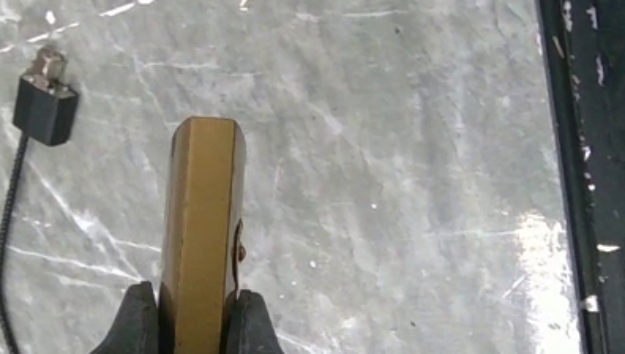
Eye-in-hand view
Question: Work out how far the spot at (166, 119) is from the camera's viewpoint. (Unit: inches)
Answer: approx. 14.4 in

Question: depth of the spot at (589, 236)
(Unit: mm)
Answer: approx. 291 mm

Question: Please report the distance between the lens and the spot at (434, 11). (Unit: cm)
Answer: approx. 30.3 cm

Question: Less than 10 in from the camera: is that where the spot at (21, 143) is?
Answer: no

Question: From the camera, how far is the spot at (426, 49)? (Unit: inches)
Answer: approx. 12.1 in

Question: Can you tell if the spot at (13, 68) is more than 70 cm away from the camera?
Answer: no

